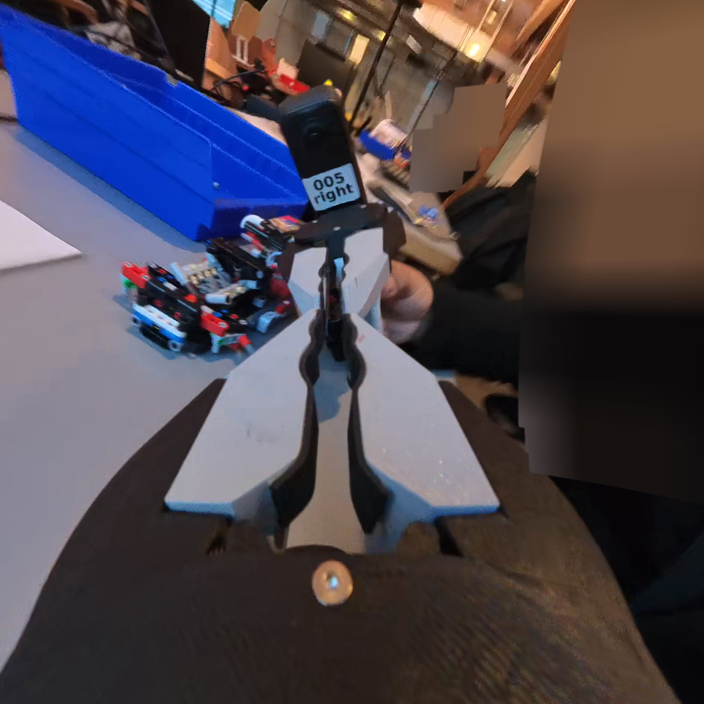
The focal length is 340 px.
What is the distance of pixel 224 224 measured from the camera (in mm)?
351

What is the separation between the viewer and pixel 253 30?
2.75 m

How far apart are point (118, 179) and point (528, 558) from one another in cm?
46.3

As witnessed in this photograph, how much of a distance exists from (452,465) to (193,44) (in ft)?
3.66

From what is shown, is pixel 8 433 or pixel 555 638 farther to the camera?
pixel 8 433

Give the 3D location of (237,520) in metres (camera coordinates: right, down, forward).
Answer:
(-0.021, 0.031, 0.062)

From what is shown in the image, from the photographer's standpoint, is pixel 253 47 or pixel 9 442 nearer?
pixel 9 442

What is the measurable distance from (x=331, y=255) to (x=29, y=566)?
0.22 metres

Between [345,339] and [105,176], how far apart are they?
402 mm

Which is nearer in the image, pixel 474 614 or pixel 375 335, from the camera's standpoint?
pixel 474 614

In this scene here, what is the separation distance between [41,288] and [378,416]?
0.827ft

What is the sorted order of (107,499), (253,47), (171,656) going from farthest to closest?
(253,47) → (107,499) → (171,656)

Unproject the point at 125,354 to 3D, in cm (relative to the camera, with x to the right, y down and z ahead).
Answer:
(-14.3, 0.1, 20.5)

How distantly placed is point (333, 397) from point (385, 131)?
289.2 centimetres

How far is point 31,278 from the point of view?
0.702 feet

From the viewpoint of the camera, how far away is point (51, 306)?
8.06 inches

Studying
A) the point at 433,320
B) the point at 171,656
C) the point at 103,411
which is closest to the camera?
the point at 171,656

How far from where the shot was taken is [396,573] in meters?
0.05

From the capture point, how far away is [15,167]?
0.30m

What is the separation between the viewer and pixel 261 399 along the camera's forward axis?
87mm

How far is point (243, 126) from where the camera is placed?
0.47 metres

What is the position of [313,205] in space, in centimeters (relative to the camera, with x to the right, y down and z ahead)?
(-3.2, -12.1, 27.6)

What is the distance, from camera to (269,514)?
6.9 centimetres
